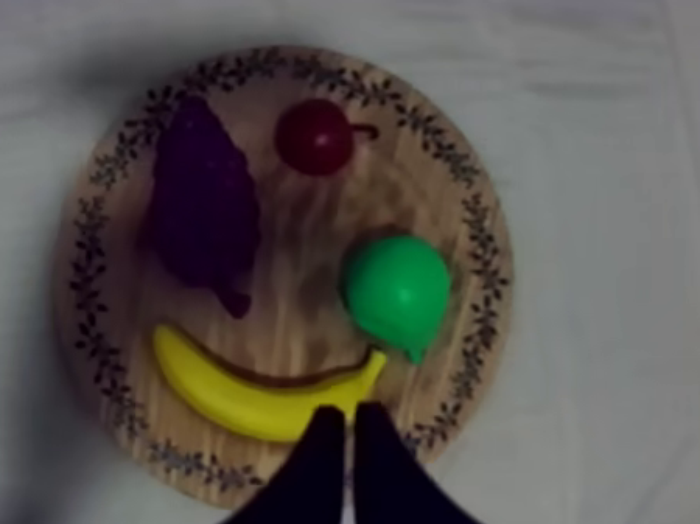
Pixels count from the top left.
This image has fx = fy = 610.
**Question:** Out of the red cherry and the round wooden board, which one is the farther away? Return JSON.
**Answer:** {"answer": "round wooden board"}

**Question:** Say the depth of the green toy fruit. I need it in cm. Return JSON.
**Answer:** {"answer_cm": 35.2}

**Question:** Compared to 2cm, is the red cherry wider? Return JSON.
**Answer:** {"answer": true}

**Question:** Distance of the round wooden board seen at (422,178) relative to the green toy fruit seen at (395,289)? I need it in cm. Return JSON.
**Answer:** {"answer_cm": 9.6}

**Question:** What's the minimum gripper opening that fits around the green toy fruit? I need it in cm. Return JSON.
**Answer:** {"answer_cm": 6.5}

